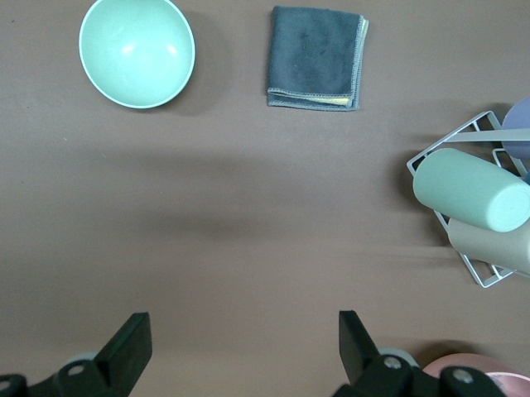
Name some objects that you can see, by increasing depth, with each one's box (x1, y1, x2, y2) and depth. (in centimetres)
mint green cup: [412, 148, 530, 232]; 33.1 cm
mint green bowl: [79, 0, 195, 108]; 41.5 cm
folded blue cloth: [267, 6, 369, 111]; 41.6 cm
white dish rack: [407, 111, 530, 288]; 44.3 cm
pink bowl: [423, 353, 530, 397]; 47.9 cm

